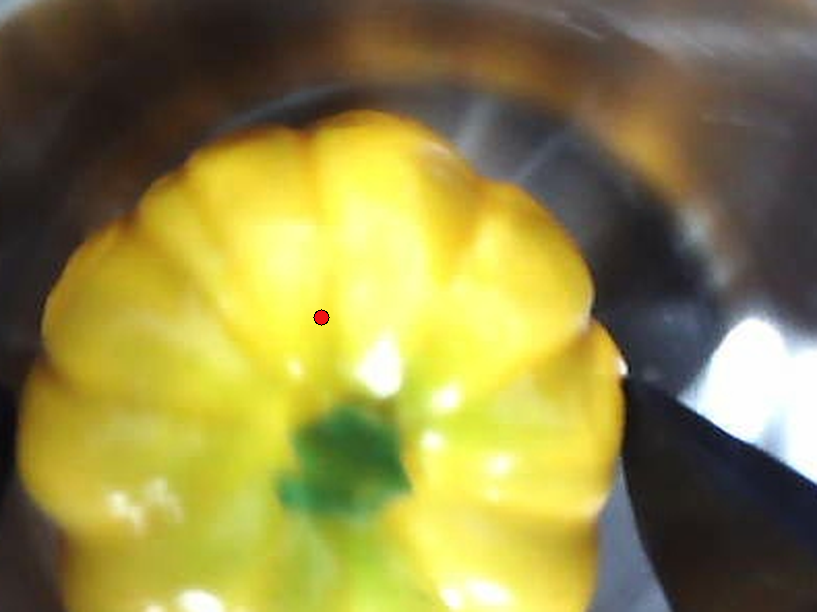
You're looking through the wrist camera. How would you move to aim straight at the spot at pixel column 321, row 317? 0.0 cm left, 2.3 cm up
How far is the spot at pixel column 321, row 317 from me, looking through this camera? ~10.0 cm
